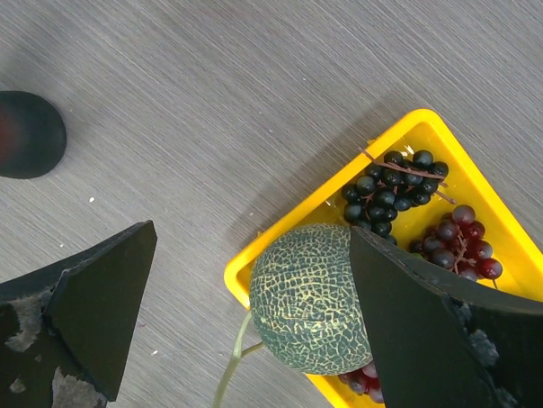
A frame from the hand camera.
> Determine whether the dark cup is within 20 inches of the end-effector fingertips. Answer yes or no.
yes
> Is the yellow tray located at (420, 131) to the gripper's left or to its right?
right
> How far past the fingertips, in the pointing direction, is the yellow tray?
6.9 inches
